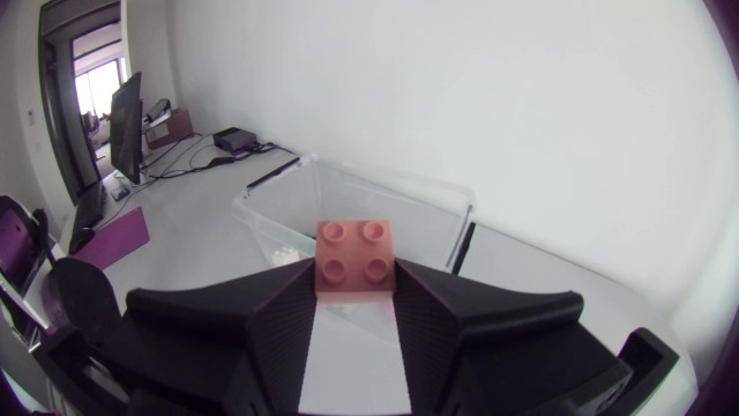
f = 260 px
Prompt: Looking at this photo, what's the depth of the salmon-red brick at (356, 247)? Report lengths in metres.
Response: around 0.108 m

Prompt: Range to the point at (407, 200)? Report lengths in metres.
Response: around 0.381 m

Prompt: I'm checking: the point at (363, 45) further than 1 m from the camera? (yes/no)
Response: no

Prompt: how far apart the salmon-red brick at (356, 247) and the point at (539, 141)
Report lengths in metres.
Response: around 0.454 m

Prompt: how about the point at (508, 109), is it farther than 0.53 m from the camera
(yes/no)
Response: no

Prompt: what depth is the point at (423, 213) at
Report lengths in metres.
Response: around 0.375 m

